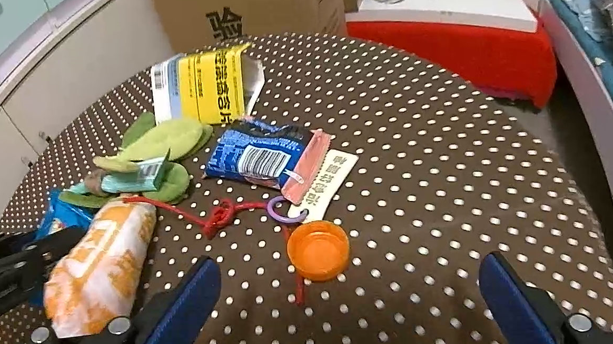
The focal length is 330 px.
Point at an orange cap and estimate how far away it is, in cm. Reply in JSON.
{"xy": [318, 250], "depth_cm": 15.8}
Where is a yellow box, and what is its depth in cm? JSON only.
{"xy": [207, 89], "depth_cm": 23.2}
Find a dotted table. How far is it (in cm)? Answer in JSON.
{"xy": [454, 157], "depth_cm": 19.5}
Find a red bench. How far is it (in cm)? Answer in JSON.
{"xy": [454, 52], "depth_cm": 105.0}
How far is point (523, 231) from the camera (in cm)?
15.6
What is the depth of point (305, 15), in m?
0.692
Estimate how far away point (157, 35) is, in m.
0.751
